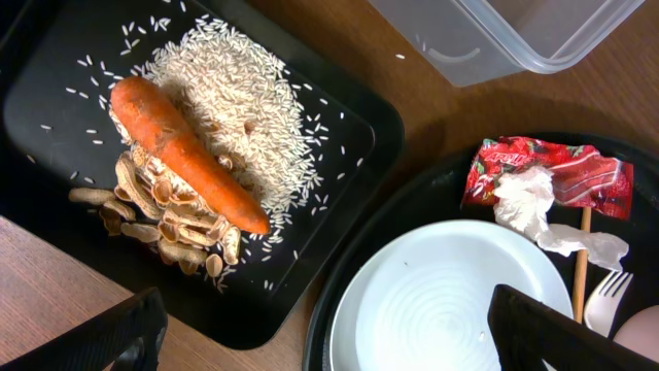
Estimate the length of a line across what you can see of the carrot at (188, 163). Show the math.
Physical span ≈ 12.0 cm
Edge pixels: (119, 81), (246, 230)
Apparent span = √((246 - 119)² + (230 - 81)²) = 196 px
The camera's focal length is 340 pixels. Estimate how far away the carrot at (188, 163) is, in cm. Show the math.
Depth = focal length × physical span / apparent span = 340 × 12.0 / 196 = 20.8 cm
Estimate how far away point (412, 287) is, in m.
0.261
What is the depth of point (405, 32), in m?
0.244
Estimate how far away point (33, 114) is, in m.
0.228
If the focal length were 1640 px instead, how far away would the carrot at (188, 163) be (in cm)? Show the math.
Depth = focal length × physical span / apparent span = 1640 × 12.0 / 196 = 100.4 cm
